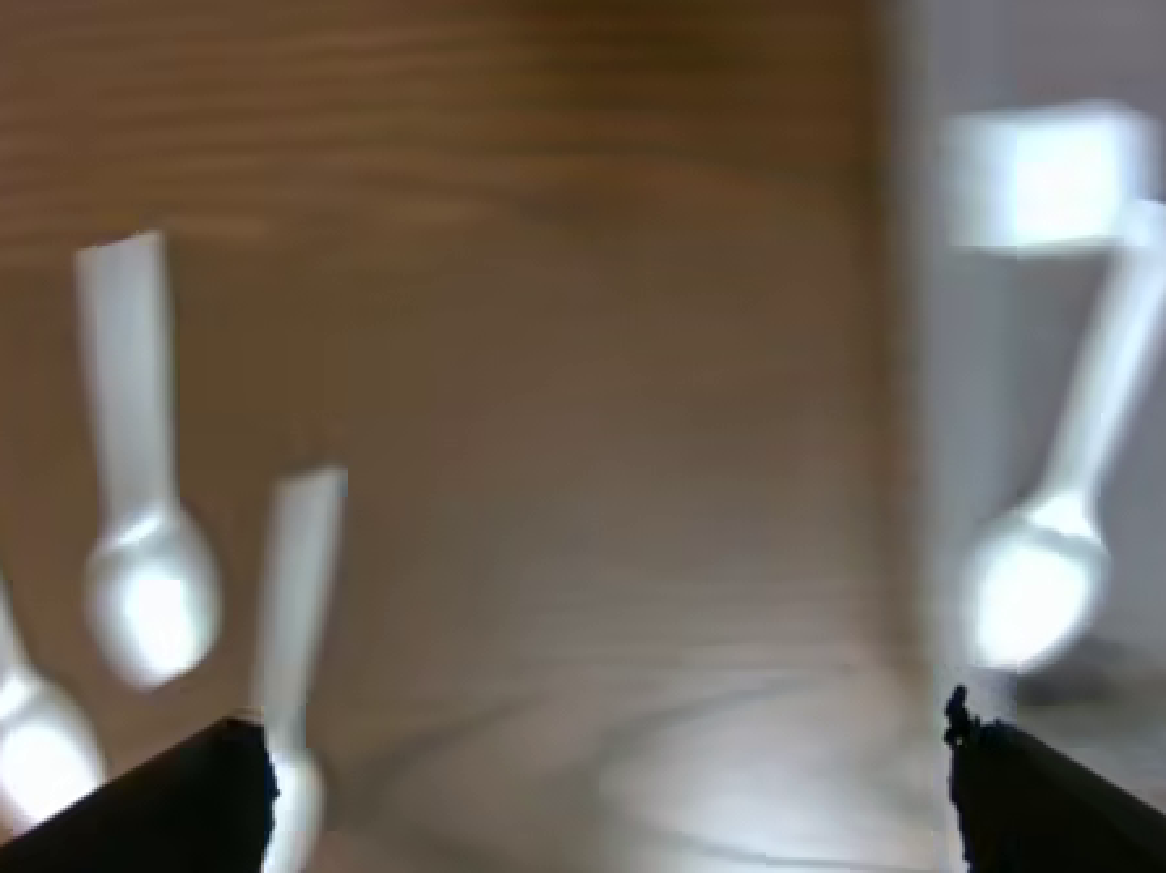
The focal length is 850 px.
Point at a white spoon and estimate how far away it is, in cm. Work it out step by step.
Pixel: (155, 594)
Edges: (139, 236), (157, 683)
Span in the image = √((157 − 139)² + (683 − 236)²) = 447 px
Physical span ≈ 17.2 cm
Depth = focal length × physical span / span in the image = 850 × 17.2 / 447 = 32.7 cm
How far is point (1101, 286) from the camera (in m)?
0.293
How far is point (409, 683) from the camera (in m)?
0.325
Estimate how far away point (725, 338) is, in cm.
30.5
